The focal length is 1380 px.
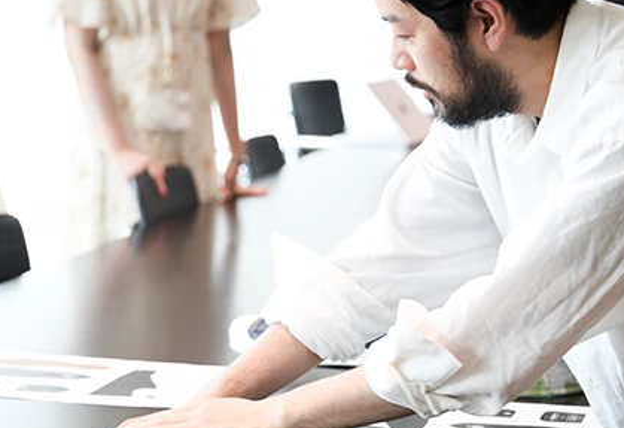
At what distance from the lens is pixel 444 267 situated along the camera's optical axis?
6.07 feet

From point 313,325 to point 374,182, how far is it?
8.36 ft

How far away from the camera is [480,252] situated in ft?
6.09

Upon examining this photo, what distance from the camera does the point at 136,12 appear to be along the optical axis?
3.97m

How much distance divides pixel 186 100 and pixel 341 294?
240 centimetres

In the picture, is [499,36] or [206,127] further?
[206,127]

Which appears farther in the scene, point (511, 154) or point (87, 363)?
point (87, 363)

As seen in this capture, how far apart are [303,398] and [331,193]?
2576mm

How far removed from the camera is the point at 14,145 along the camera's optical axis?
6822mm

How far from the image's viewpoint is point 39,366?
219 centimetres

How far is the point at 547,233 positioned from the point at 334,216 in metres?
2.30

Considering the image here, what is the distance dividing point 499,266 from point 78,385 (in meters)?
0.90

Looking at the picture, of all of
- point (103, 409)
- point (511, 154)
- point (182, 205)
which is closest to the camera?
point (511, 154)

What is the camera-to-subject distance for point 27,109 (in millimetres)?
6837

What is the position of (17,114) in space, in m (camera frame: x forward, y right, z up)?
(6.82, -1.46, 0.49)

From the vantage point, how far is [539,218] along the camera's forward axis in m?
1.37

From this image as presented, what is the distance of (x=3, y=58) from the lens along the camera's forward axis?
6.68 m

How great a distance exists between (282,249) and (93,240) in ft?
7.71

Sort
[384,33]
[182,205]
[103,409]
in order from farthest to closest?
[384,33] → [182,205] → [103,409]

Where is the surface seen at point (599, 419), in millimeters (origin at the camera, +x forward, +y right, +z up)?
(1595, 334, -239)

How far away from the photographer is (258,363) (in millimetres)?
1778

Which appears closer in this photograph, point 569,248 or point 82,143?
point 569,248

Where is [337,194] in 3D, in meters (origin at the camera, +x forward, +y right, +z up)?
(4.05, 0.07, 0.06)
